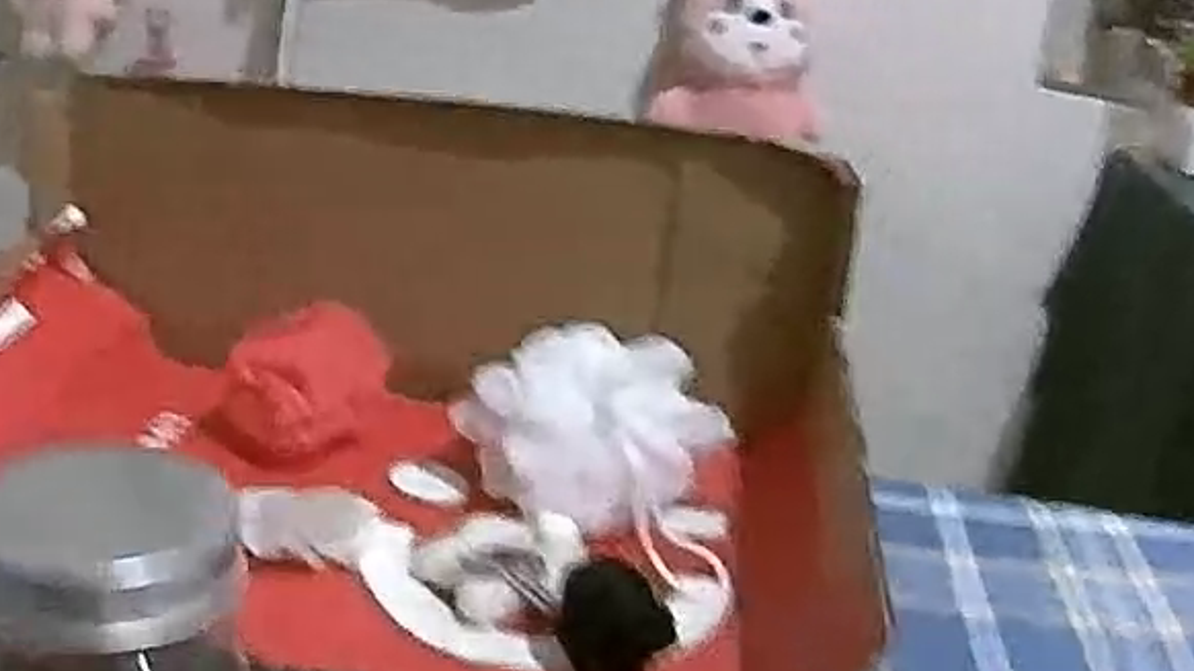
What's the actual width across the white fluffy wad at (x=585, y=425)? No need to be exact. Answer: About 93 mm.
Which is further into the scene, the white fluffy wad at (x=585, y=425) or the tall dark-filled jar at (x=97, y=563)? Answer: The white fluffy wad is further.
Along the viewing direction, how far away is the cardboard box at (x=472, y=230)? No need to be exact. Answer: The cardboard box at (x=472, y=230) sits about 555 mm away.
